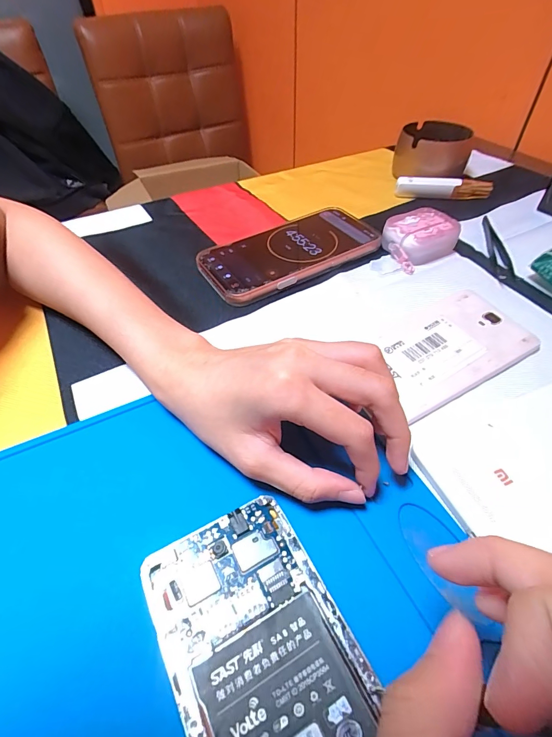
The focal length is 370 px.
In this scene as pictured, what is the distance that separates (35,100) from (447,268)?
1262 mm

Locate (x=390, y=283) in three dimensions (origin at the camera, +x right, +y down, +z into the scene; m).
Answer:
(0.100, -0.074, 0.324)

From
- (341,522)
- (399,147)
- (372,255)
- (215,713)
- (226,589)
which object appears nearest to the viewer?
(215,713)

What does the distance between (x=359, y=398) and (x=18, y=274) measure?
0.280m

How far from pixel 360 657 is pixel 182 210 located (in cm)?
43.7

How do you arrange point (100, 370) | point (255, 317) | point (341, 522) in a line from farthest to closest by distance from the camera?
point (255, 317) > point (100, 370) > point (341, 522)

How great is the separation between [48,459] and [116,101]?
1.152 metres

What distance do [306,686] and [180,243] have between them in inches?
14.55

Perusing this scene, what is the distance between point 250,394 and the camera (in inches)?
6.85

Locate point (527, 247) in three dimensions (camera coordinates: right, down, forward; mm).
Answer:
(249, -119, 366)

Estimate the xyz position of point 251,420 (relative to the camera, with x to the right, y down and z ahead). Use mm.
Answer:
(-12, 25, 178)

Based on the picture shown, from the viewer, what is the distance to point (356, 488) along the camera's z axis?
18.2 centimetres

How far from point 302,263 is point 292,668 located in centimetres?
28.1

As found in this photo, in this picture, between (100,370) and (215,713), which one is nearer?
(215,713)

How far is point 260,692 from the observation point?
0.143 meters

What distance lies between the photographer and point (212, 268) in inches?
13.01

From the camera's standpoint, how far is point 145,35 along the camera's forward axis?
955mm

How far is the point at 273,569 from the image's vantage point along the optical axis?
6.61 inches

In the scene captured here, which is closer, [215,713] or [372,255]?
[215,713]

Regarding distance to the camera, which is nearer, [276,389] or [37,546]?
[276,389]

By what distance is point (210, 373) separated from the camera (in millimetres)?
200

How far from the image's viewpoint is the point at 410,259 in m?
0.337

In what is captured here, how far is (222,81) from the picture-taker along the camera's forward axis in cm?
106.6
